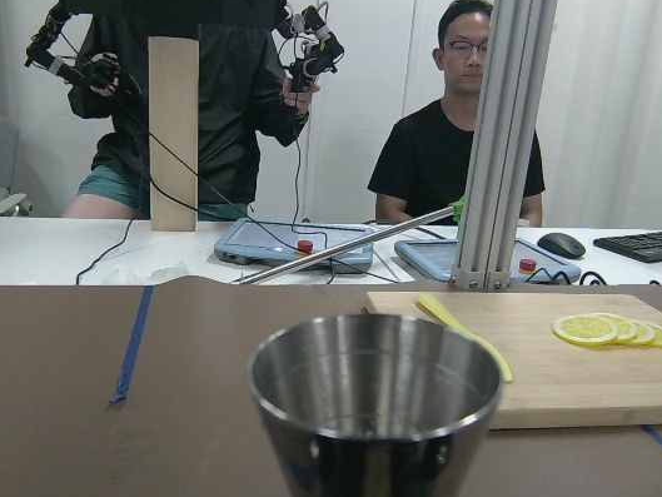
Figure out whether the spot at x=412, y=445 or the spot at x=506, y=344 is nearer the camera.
The closer one is the spot at x=412, y=445.
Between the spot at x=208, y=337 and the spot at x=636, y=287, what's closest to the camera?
The spot at x=208, y=337, I think.
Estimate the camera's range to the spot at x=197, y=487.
353 millimetres, roughly.
